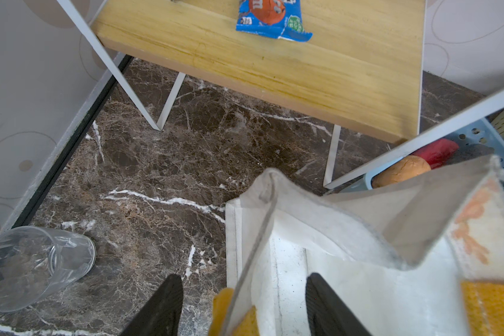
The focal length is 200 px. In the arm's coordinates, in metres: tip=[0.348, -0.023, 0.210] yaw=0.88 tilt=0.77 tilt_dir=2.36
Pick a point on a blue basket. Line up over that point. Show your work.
Blue basket: pixel (479, 133)
Spot straight below the gripper: (240, 289)
Error right in the picture ≈ 0.351 m
Error up in the picture ≈ 0.153 m
Picture right, in the arm's axes = (cos(yaw), sin(yaw)) = (cos(0.88), sin(0.88)) = (0.637, 0.771)
Picture up, in the arm's axes = (-sin(yaw), cos(yaw)) = (-0.771, 0.637)
Move = error right · picture right + error up · picture up = 0.351 · (0.637, 0.771) + 0.153 · (-0.771, 0.637) = (0.106, 0.368) m
Goal = tip + move = (0.348, -0.023) + (0.106, 0.368) = (0.454, 0.345) m
Distance to move = √(0.106² + 0.368²) = 0.383 m
Already lined up (within 0.02 m)? 0.383 ≥ 0.02, so no
